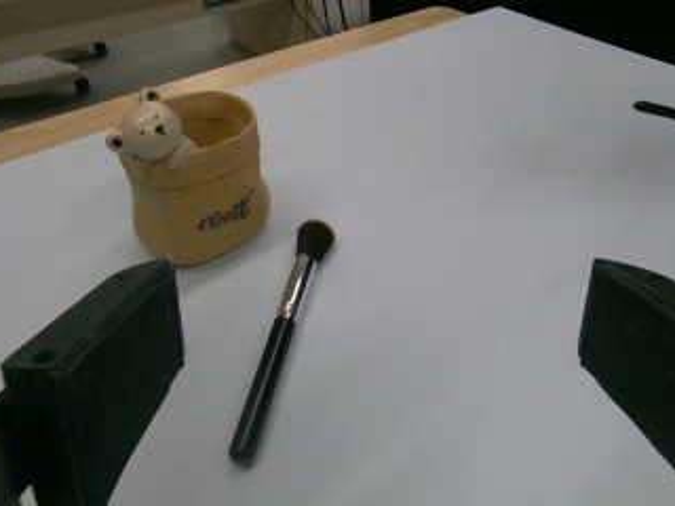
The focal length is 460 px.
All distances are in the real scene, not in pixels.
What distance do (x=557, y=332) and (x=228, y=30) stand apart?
2298mm

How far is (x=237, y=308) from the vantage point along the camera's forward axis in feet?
0.85

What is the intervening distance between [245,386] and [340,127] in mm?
251

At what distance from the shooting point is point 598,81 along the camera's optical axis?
471mm

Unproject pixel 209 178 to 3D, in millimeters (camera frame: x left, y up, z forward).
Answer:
(69, 40, 245)

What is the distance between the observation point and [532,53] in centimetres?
51.8

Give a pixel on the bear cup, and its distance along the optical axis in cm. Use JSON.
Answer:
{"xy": [197, 195], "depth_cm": 24.8}

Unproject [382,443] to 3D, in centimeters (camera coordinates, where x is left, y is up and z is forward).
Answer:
(-2.0, -8.6, 20.7)

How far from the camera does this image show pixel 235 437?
199mm

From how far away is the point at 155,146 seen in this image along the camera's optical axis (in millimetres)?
214

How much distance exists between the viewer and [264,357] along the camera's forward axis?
226mm

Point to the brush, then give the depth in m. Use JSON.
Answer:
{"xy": [281, 338], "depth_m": 0.234}

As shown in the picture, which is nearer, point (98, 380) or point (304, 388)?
point (98, 380)

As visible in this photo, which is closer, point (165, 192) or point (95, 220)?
point (165, 192)

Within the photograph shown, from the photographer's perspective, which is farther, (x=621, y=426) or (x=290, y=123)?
(x=290, y=123)

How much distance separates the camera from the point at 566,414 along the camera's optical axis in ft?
0.71

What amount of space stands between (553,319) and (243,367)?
6.79 inches

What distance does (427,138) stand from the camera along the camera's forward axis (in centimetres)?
39.0

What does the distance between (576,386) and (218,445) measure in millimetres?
175
